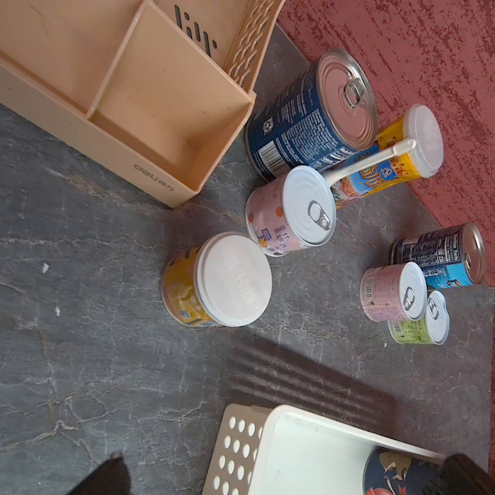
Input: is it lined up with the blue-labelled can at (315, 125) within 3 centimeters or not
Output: No
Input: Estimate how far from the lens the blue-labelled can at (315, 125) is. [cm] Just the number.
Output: 28.9
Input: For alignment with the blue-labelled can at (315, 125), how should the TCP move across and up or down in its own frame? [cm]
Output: right: 2.8 and up: 7.7
